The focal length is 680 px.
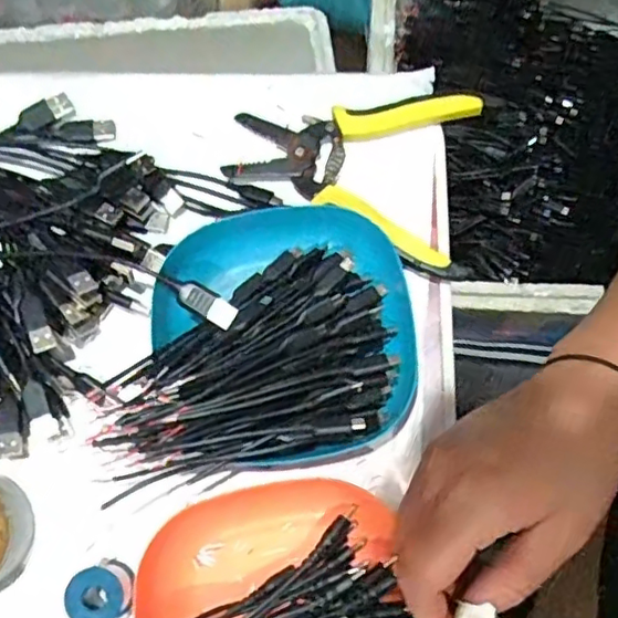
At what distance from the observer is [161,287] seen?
37.5 centimetres

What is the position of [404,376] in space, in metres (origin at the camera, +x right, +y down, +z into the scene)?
(0.053, 0.038, 0.376)

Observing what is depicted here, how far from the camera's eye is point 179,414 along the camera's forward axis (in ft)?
1.136

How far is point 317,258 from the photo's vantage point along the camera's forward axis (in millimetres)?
397

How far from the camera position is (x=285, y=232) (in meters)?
0.393

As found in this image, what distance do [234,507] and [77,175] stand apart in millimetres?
219

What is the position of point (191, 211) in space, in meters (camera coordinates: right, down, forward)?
(-0.071, -0.058, 0.417)

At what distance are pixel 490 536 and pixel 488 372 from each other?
0.644 ft

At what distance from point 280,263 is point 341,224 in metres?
0.042

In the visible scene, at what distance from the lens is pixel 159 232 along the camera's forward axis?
41.7cm

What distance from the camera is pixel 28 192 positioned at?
41.7 centimetres

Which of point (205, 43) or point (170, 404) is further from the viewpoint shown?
point (205, 43)

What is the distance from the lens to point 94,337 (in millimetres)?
402

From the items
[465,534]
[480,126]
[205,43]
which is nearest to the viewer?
[465,534]

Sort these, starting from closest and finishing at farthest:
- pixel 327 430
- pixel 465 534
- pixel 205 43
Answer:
pixel 465 534
pixel 327 430
pixel 205 43

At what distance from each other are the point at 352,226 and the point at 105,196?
0.462 feet

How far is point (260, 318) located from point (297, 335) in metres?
0.026

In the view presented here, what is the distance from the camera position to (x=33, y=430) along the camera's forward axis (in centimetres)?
38.1

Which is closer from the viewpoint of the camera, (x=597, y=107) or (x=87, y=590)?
(x=87, y=590)

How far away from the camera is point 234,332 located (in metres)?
0.373

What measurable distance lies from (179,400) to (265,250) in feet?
0.340

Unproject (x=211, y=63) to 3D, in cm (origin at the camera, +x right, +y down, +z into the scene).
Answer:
(-11.0, -27.7, 78.9)
